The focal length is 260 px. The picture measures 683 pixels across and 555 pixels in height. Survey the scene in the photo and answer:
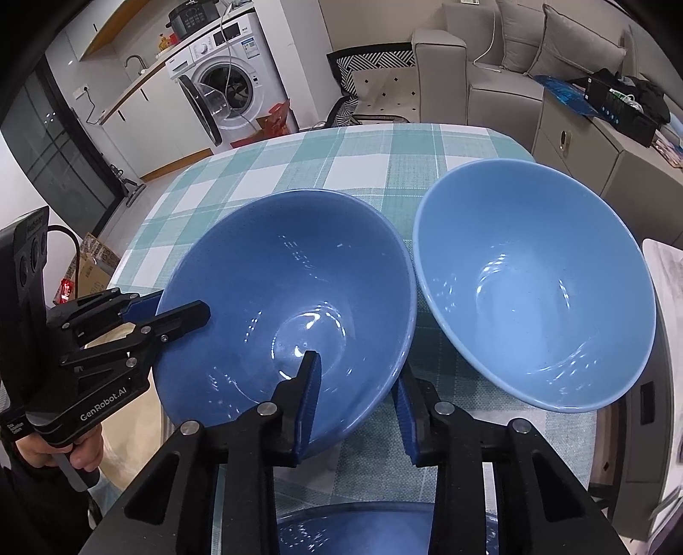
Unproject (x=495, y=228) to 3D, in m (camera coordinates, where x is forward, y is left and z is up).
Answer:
(0.173, -0.107, 0.051)

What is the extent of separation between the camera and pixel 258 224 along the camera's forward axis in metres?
0.18

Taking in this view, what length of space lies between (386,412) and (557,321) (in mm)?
146

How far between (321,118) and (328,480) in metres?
1.47

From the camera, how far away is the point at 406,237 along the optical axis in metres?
0.24

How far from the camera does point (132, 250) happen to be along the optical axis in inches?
13.94

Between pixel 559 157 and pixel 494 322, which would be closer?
pixel 494 322

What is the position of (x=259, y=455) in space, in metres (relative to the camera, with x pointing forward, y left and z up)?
(0.056, 0.024, -0.042)

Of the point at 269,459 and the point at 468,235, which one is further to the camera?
the point at 468,235

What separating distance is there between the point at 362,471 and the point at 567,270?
0.21 meters

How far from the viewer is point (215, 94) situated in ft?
2.64

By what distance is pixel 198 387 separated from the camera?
137mm

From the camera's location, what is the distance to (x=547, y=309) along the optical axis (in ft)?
0.53

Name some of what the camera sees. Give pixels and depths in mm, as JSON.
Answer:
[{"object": "dark blue bowl", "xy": [282, 308], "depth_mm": 198}, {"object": "lighter blue bowl", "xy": [534, 290], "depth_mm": 170}]

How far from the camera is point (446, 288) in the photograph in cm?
15.1

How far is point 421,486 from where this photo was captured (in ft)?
0.45

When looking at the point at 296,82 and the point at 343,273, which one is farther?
the point at 296,82

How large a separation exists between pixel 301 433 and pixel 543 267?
0.20 meters
